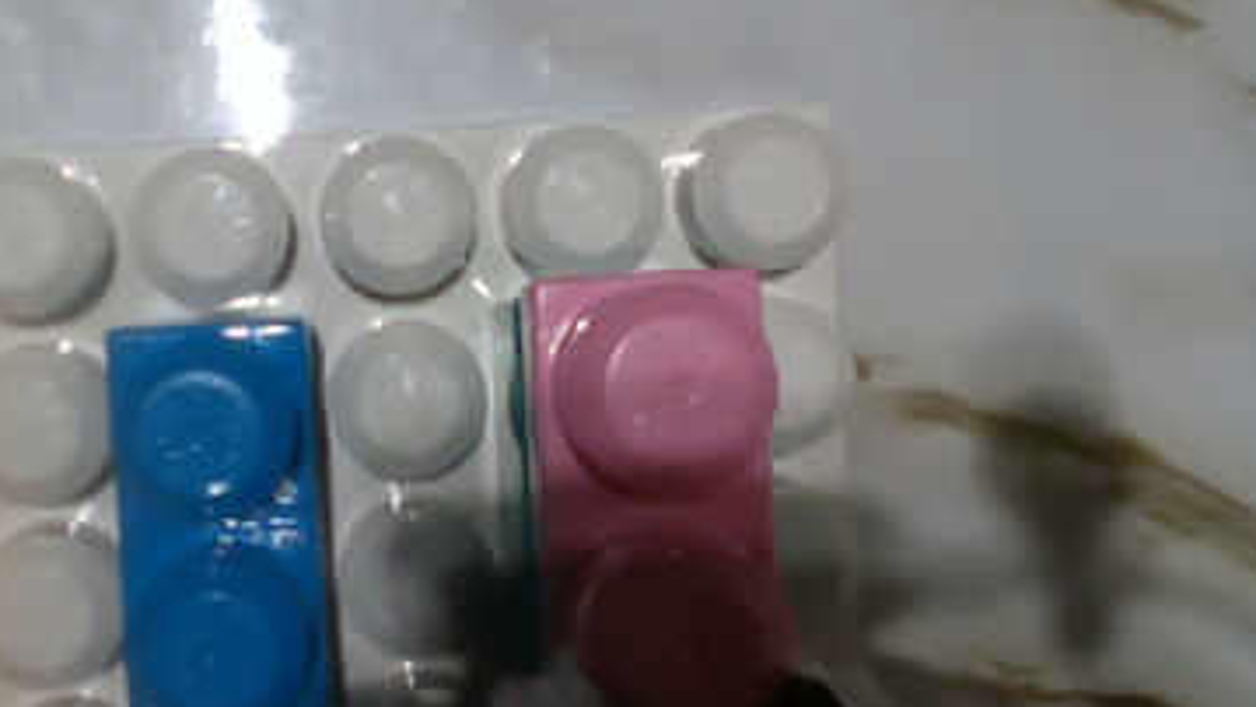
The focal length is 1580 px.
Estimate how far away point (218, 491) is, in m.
0.229
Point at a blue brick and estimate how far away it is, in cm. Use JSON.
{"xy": [222, 551], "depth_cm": 22.7}
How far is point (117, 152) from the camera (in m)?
0.257
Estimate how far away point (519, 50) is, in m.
0.301
